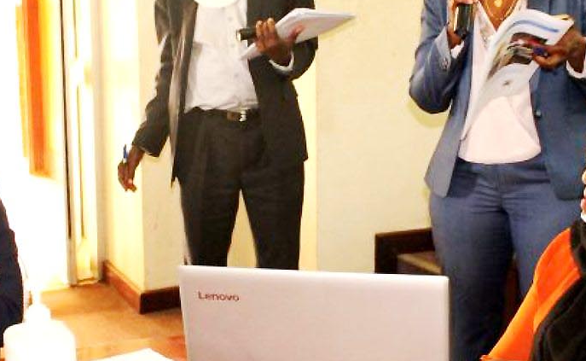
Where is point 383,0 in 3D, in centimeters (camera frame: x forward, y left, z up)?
(376, -31, 62)

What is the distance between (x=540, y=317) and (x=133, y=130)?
2.87 m

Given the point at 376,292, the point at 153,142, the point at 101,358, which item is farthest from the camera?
the point at 153,142

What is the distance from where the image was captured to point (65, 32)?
4764 mm

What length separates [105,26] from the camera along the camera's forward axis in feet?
14.9

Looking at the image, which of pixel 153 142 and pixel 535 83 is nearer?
pixel 535 83

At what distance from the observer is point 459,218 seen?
246 cm

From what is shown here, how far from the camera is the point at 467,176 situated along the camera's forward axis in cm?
245

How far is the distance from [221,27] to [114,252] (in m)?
1.92

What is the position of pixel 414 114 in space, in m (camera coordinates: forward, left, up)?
(3.85, -0.43, 0.23)

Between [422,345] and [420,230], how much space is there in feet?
8.13

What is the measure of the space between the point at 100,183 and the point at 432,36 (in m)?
2.49

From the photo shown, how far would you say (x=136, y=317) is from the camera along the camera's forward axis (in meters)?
4.39

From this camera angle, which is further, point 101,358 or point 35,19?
point 35,19

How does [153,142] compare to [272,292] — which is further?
[153,142]

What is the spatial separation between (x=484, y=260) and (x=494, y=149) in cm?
25

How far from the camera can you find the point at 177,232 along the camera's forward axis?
14.6 ft

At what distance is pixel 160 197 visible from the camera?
174 inches

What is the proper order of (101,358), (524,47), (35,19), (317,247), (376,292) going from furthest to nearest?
(35,19), (317,247), (524,47), (101,358), (376,292)

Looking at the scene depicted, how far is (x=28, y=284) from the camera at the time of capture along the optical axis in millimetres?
2094

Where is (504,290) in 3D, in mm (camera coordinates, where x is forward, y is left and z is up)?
(2495, -483, -251)

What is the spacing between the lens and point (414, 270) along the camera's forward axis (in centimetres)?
380

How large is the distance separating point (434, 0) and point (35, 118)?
334 cm
